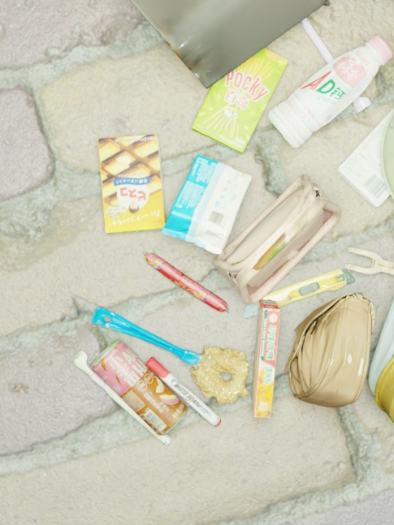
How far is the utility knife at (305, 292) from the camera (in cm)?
111.8
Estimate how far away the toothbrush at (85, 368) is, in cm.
109.3
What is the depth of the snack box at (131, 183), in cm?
108.9
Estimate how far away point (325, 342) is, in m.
0.98
